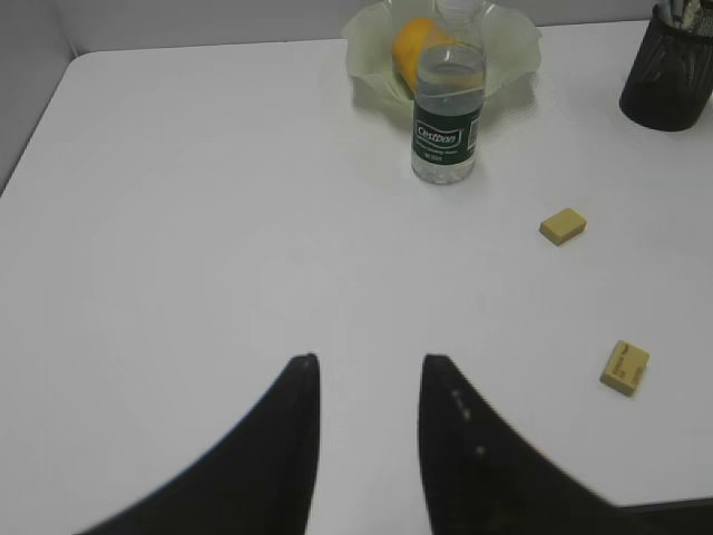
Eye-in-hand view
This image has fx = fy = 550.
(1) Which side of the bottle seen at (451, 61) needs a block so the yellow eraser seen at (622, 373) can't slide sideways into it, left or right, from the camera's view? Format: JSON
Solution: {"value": "right"}
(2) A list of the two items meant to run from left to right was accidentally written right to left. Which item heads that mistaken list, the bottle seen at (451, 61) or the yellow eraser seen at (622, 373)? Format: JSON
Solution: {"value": "the yellow eraser"}
